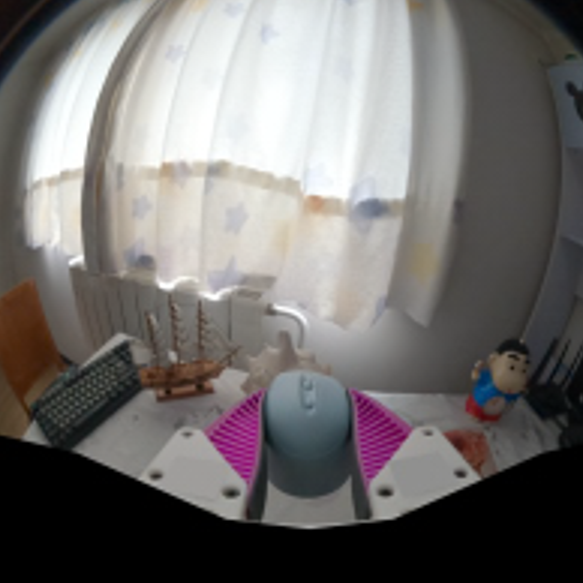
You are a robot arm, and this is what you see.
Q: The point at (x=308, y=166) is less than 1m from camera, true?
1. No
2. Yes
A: 2
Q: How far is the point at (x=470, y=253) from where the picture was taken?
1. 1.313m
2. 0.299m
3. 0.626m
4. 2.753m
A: 3
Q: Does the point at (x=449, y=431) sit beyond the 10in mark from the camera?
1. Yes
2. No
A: 1
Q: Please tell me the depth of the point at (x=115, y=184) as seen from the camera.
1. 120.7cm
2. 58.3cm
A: 2
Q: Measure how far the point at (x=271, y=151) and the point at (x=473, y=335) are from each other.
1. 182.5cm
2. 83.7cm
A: 2
